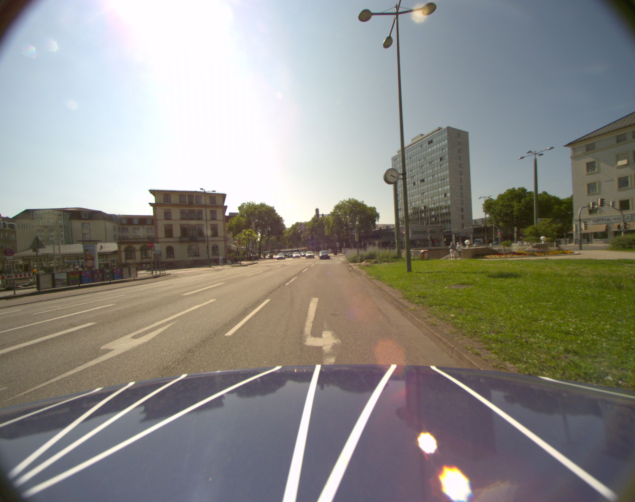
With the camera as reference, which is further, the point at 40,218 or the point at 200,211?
the point at 40,218

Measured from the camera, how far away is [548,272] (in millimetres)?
7688

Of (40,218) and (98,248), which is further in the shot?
(40,218)

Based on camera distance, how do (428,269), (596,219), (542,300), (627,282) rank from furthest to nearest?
(596,219), (428,269), (627,282), (542,300)

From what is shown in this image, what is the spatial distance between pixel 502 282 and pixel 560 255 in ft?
60.6

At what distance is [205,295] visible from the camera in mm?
8926

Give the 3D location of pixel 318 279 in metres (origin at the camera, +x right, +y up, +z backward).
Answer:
(0.01, -1.46, -12.41)

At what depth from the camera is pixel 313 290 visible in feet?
30.4

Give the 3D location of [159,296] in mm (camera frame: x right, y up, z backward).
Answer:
(-6621, -1800, -9269)

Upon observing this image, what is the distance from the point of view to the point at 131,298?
30.5 ft

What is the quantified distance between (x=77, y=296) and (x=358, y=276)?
47.4 ft

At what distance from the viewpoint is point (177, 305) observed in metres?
7.31

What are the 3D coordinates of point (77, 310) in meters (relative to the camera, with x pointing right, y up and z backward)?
(-8.12, -1.92, -7.51)

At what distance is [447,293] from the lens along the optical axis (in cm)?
654

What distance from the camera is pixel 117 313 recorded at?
669 cm

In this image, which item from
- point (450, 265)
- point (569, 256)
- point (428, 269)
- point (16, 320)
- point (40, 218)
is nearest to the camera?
point (16, 320)

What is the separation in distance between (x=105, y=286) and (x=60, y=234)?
67.2 meters

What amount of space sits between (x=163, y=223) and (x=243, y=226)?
84.7 ft

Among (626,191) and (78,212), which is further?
(78,212)

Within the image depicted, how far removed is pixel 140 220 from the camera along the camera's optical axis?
76144mm

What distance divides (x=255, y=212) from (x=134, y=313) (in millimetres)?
69601

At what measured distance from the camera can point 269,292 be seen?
9095 millimetres

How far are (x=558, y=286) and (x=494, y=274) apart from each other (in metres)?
2.12
